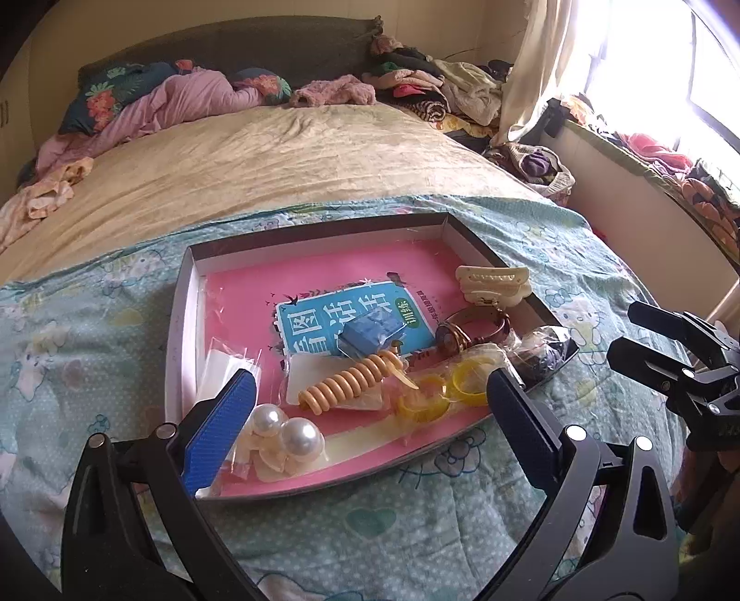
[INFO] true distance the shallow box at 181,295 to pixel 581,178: 1930 millimeters
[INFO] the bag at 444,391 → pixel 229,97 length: 1395 millimeters
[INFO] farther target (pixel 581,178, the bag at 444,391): Pixel 581,178
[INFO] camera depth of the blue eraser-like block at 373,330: 194 millimeters
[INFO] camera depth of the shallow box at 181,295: 199 millimeters
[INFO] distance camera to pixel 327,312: 239 millimeters
